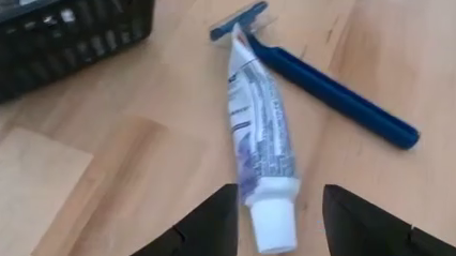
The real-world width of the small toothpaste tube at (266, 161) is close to 2.4 cm.
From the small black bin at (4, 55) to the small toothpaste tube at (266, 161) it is 11.2 cm.
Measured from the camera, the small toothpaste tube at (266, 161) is 13.9 cm away.
